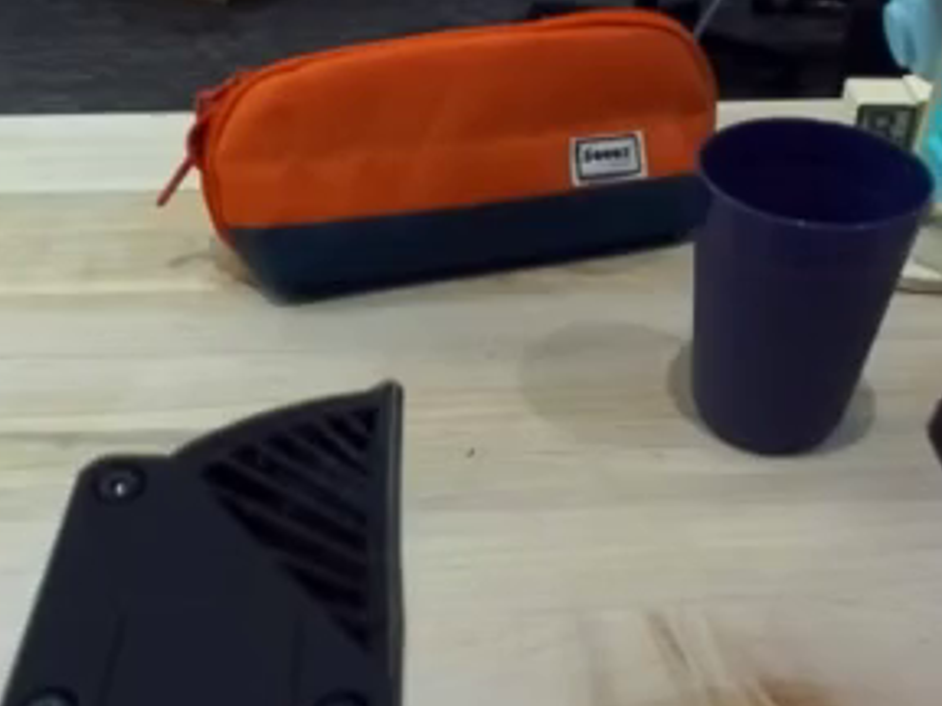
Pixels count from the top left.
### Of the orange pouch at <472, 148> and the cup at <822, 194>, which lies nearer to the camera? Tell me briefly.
The cup.

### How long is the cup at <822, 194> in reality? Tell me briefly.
11.7 centimetres, roughly.

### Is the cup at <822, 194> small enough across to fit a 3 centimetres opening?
no

